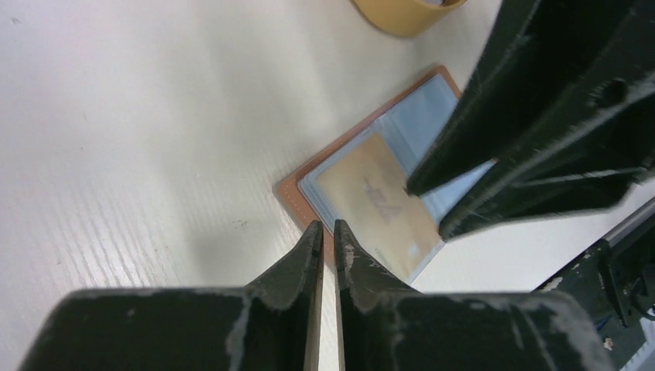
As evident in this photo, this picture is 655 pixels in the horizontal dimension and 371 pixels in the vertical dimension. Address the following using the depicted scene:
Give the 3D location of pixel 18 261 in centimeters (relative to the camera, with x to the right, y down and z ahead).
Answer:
(-13.8, 3.3, 14.5)

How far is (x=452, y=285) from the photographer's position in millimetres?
239

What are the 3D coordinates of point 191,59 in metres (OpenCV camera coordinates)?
(-0.076, -0.069, 0.179)

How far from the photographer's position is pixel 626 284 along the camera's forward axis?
312mm

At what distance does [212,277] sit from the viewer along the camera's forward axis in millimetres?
176

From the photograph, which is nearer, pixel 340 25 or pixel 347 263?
pixel 347 263

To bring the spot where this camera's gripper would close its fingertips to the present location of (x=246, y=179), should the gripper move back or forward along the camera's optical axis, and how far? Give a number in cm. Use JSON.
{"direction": "forward", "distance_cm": 3.7}

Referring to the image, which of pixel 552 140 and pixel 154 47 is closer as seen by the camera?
pixel 552 140

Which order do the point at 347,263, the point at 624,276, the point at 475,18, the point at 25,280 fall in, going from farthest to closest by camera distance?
the point at 624,276, the point at 475,18, the point at 25,280, the point at 347,263

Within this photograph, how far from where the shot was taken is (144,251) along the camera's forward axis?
0.164 m

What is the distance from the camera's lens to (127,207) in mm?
163

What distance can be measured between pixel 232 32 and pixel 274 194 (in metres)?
0.095

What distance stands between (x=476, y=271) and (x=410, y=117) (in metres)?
0.127

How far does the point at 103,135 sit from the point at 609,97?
20.9 cm

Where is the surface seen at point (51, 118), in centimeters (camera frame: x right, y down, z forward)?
(-13.0, -3.2, 15.3)

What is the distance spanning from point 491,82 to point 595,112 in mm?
44

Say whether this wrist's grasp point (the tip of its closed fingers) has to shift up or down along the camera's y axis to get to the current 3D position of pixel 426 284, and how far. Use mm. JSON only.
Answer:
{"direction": "down", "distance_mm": 49}

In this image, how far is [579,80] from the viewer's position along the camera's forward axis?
11.6 centimetres

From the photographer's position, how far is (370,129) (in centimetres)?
21.0

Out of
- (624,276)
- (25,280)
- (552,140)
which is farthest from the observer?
(624,276)

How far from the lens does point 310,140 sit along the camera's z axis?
0.203 meters

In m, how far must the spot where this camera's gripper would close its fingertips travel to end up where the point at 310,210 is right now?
0.044

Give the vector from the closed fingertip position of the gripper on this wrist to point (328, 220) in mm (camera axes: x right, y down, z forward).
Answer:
(-1, 1, 44)

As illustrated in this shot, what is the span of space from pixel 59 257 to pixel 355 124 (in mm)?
171

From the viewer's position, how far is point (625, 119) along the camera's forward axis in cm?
12.7

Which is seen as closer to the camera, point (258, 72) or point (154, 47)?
point (154, 47)

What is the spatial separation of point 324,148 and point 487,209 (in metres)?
0.102
